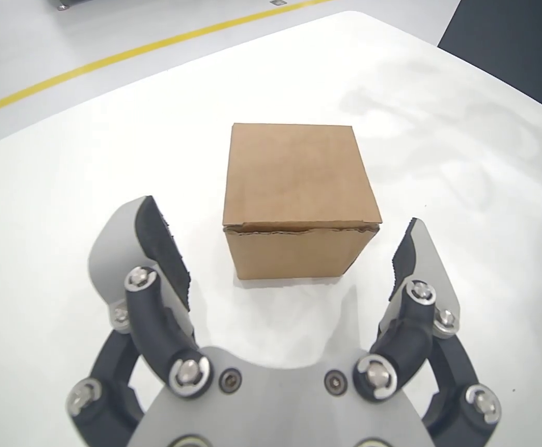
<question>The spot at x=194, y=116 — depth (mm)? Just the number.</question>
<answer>288</answer>
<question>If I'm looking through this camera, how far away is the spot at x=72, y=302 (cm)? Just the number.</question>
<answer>18.7</answer>
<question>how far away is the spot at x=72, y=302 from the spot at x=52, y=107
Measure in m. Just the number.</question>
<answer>1.635</answer>
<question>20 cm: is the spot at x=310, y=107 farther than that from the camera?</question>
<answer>Yep</answer>
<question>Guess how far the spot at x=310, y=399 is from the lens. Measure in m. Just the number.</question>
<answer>0.058</answer>
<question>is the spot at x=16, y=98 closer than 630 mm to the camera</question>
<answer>Nope</answer>
